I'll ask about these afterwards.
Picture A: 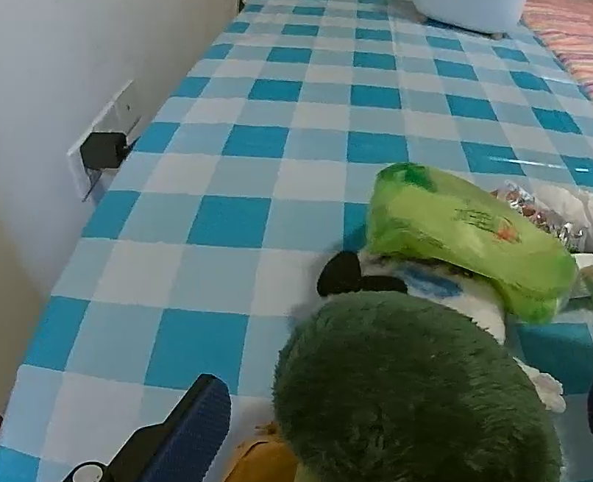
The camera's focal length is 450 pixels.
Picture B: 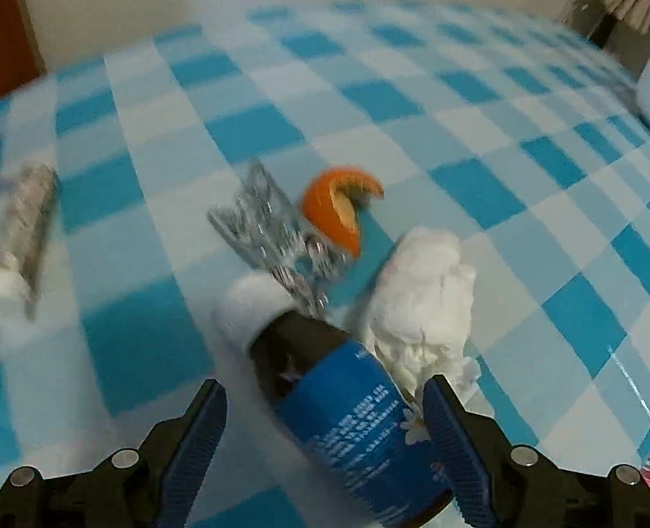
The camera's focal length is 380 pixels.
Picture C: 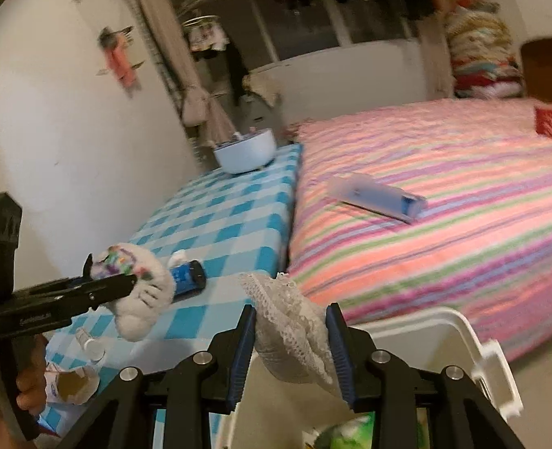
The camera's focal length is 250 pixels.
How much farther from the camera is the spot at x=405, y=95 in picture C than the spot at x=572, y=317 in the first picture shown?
1968 mm
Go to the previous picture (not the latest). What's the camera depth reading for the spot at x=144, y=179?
213 mm
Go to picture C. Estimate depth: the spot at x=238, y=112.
2001 mm
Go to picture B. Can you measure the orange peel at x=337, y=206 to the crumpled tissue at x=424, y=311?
75 mm
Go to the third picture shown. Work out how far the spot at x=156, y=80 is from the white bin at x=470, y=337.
1914 mm
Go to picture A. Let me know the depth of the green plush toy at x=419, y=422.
106 mm
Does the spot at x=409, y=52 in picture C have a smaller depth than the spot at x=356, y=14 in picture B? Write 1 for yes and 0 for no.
0
